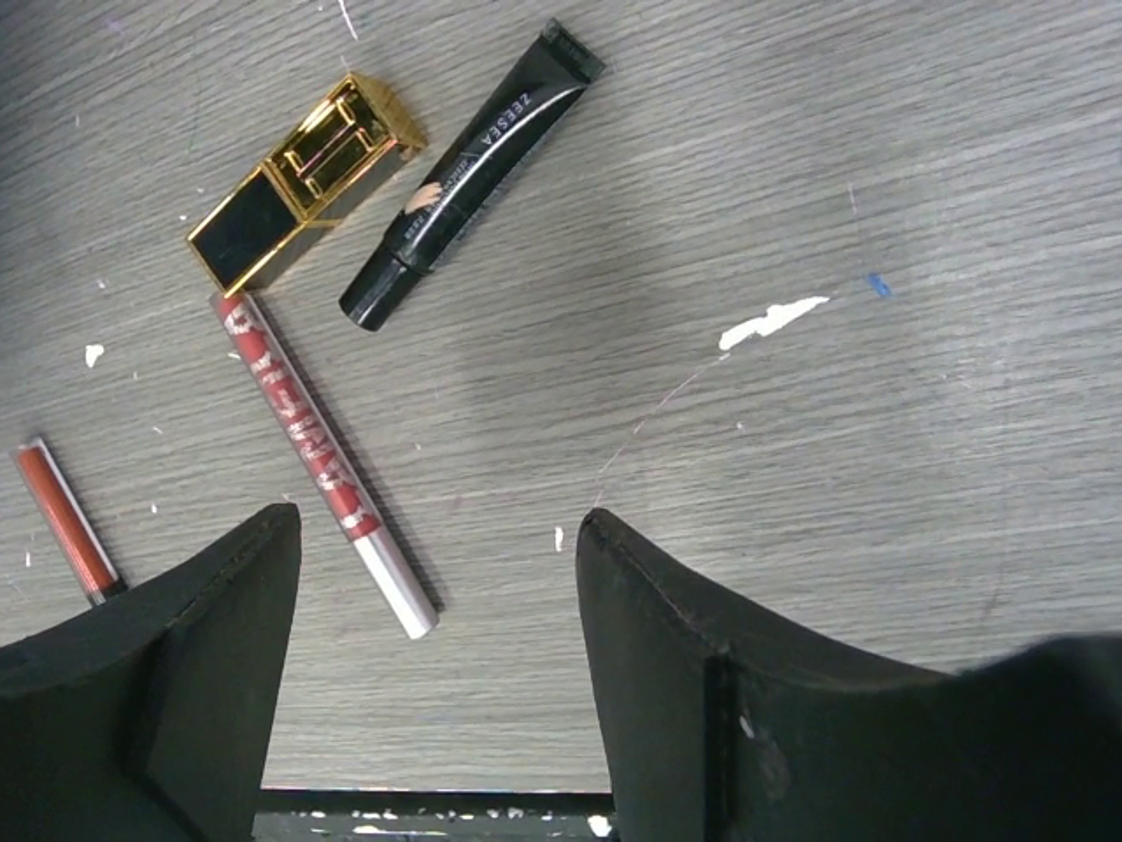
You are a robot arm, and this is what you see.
**Please tell me how long the black tube @ 547,79 is. Write numbers in words.**
ten centimetres

**check: width of the black tube @ 547,79 < 3 centimetres? Write 1 for yes and 0 for no.**
1

